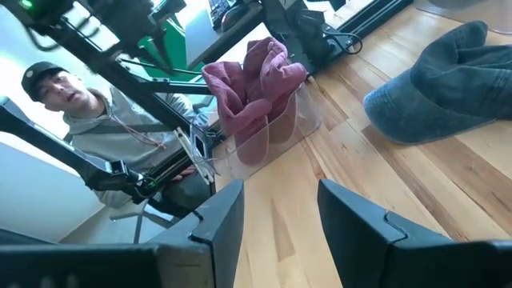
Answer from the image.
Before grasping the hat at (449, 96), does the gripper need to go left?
no

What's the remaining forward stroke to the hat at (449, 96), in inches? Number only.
9.3

